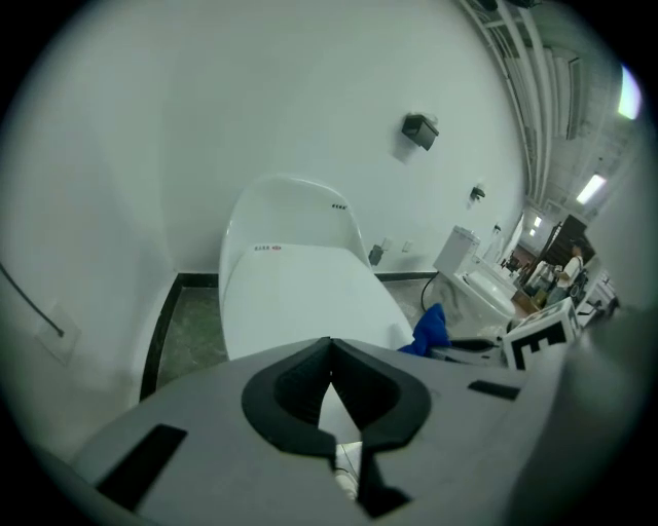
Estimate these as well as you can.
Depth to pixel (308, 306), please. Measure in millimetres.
Pixel (308, 306) appears at a camera distance of 276 millimeters.
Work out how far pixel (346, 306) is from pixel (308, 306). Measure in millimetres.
The direct distance between pixel (346, 306) and pixel (308, 306) works out to 78 millimeters.
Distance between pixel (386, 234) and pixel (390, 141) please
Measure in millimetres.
The vector from pixel (386, 234) to pixel (390, 141) has a length of 578 millimeters.
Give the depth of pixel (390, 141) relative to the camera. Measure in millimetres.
From where the picture was taken, pixel (390, 141) is about 650 millimeters away.
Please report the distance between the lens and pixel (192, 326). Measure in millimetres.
The distance from the camera to pixel (192, 326) is 526 millimeters.
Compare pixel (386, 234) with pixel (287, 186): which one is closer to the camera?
Of pixel (386, 234) and pixel (287, 186), the shallower in depth is pixel (287, 186).
